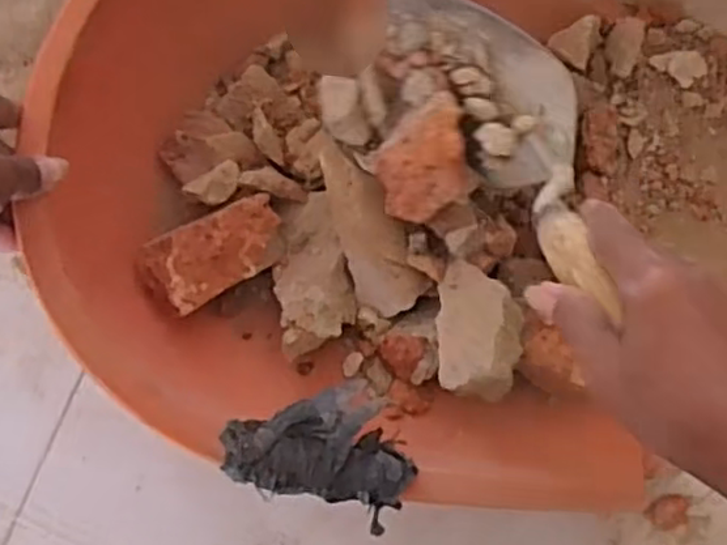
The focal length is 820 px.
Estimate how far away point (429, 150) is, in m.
0.461
